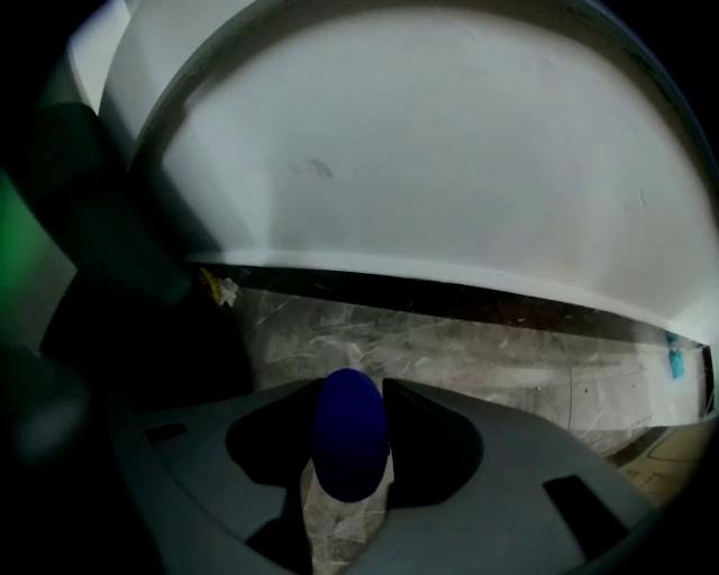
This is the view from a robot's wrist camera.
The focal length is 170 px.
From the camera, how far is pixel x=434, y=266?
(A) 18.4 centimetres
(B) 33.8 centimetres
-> (A) 18.4 centimetres
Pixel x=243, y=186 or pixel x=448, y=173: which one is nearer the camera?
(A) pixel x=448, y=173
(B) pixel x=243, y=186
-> (A) pixel x=448, y=173
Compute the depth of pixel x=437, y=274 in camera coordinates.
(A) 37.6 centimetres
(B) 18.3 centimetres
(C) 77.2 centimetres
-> (B) 18.3 centimetres
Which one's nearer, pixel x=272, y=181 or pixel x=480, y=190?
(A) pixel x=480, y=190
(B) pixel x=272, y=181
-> (A) pixel x=480, y=190
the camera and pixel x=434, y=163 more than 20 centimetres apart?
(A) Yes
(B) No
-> (B) No
